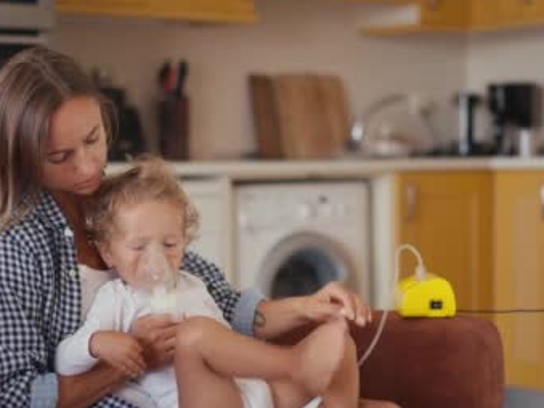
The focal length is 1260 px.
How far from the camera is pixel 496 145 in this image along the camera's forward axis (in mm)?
5240

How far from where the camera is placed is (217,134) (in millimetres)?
4906

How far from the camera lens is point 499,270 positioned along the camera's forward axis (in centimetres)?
478

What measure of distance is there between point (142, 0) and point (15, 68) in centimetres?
243

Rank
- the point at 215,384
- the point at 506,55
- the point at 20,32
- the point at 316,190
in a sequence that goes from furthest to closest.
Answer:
the point at 506,55 > the point at 316,190 > the point at 20,32 > the point at 215,384

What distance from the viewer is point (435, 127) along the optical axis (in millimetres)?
5559

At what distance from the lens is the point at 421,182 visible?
4.70 m

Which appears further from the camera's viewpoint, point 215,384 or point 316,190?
point 316,190

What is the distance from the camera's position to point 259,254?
4.38 metres

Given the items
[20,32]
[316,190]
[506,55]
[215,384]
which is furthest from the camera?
[506,55]

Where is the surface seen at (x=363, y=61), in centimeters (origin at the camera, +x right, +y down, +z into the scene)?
(39, -60, 536)

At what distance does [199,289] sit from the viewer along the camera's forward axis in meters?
2.08

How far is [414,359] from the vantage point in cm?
210

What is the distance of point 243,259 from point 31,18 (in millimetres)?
1123

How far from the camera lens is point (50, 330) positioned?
1.90 meters

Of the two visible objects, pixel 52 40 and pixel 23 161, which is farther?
pixel 52 40

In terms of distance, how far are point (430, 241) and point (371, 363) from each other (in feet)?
8.71

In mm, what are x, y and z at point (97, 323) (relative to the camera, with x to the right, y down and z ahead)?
(-263, 179, 1897)

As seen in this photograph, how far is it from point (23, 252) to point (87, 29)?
2.79 metres

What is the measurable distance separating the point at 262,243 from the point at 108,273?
2.36 m

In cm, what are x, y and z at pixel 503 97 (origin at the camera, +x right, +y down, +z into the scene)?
(95, -44, 518)

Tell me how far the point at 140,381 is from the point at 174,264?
187 millimetres

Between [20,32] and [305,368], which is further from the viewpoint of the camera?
[20,32]
